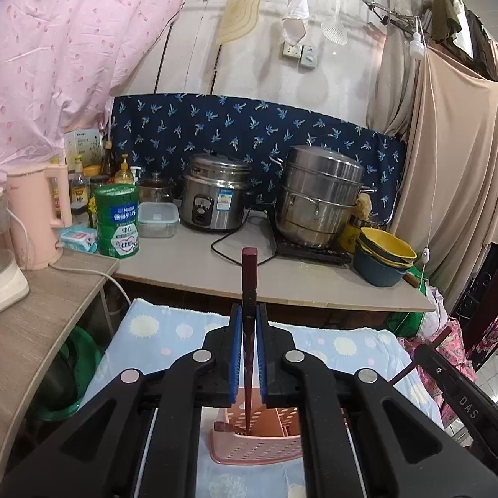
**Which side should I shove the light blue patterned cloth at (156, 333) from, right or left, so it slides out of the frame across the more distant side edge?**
Left

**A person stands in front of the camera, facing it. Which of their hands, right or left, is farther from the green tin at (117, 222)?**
Left

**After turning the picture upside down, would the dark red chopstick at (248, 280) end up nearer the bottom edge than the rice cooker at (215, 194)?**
No

